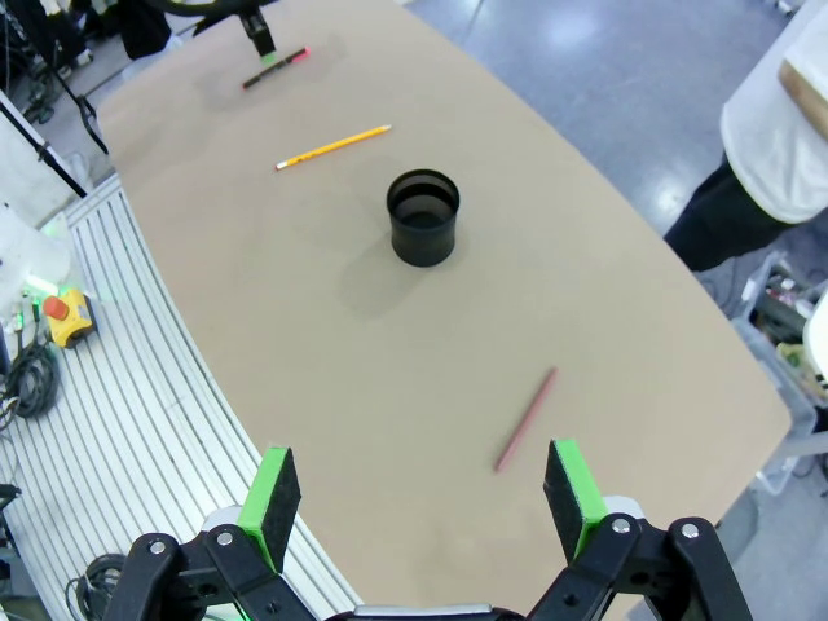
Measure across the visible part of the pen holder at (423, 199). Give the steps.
Physical span ≈ 11.8 cm
Edge pixels: (423, 170), (423, 265)
Span in pixels = 265 − 170 = 95 px
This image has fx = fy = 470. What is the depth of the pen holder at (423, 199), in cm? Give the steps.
Distance from the camera = focal length × physical span / span in pixels = 470 × 11.8 / 95 = 58.4 cm
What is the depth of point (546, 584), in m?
0.475
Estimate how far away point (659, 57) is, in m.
2.019
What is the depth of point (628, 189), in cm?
173.2
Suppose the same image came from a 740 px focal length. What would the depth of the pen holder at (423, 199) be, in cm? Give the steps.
Distance from the camera = focal length × physical span / span in pixels = 740 × 11.8 / 95 = 91.9 cm
